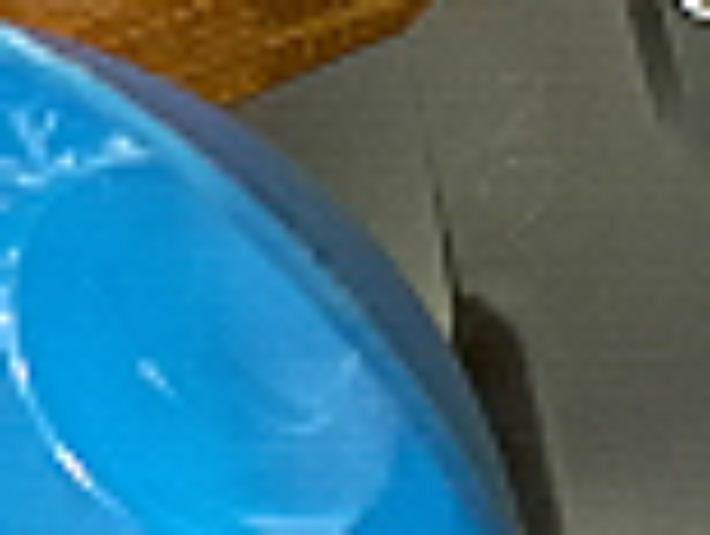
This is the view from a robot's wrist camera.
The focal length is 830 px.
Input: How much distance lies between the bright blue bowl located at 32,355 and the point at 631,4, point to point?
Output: Best guess: 36.3 cm.
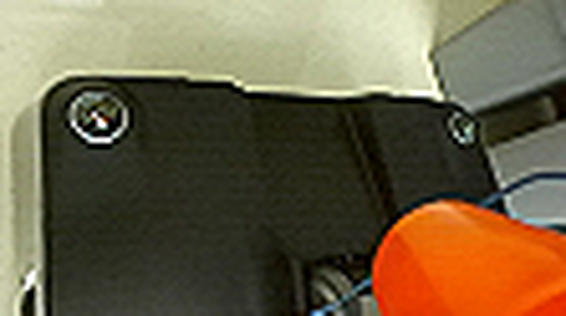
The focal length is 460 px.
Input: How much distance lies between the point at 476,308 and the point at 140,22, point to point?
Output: Best guess: 84.7 cm.
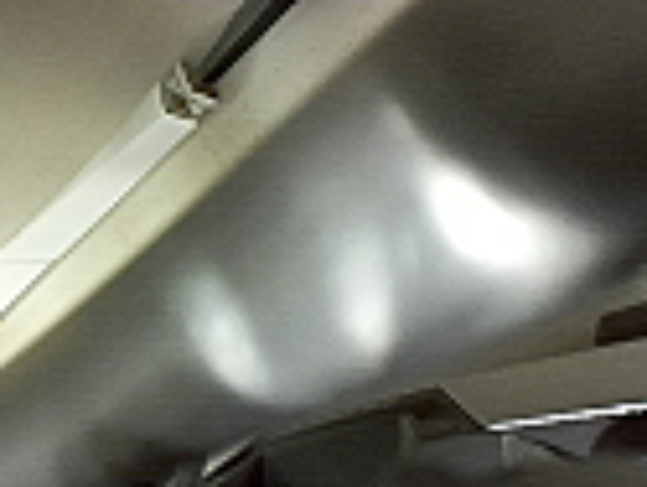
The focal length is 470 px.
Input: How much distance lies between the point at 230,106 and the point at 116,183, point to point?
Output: Best guess: 23.8 cm.
